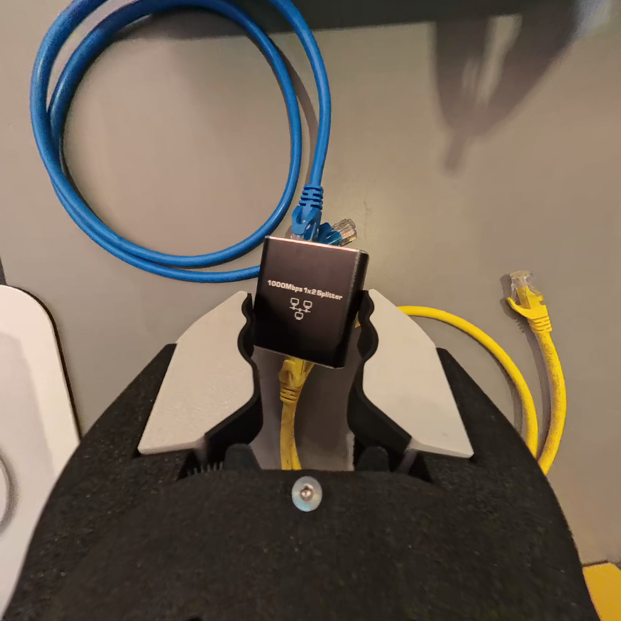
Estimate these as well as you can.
camera depth of the black switch near <307, 302> ... 12.3 cm.
camera range to the spot at <526, 413> ... 16.6 cm.
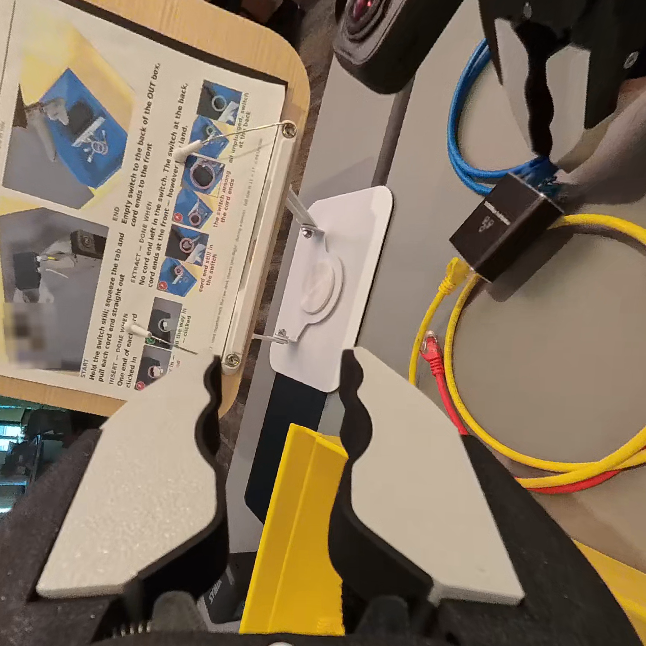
camera depth of the wooden board near <145, 0> ... 34.1 cm.
camera range to the switch near <504, 232> ... 29.2 cm.
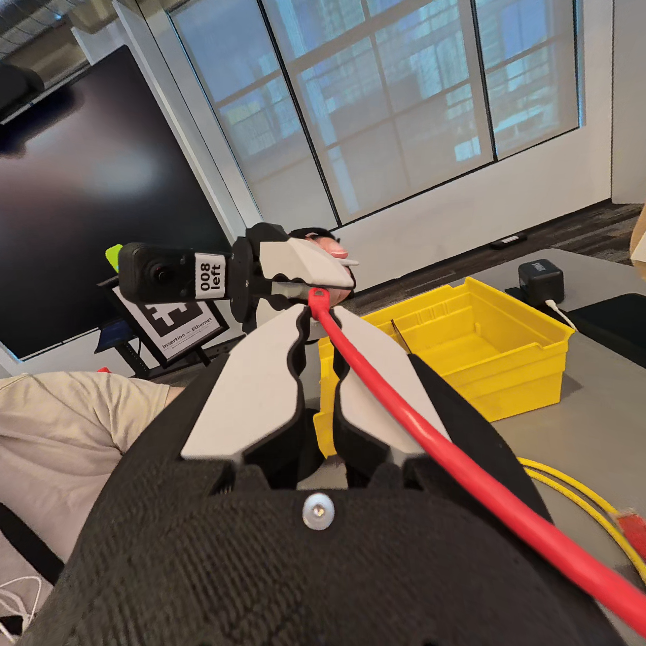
camera depth of the yellow bin near <472, 349> ... 44.7 cm.
camera range to the spot at <441, 133> ... 246.5 cm.
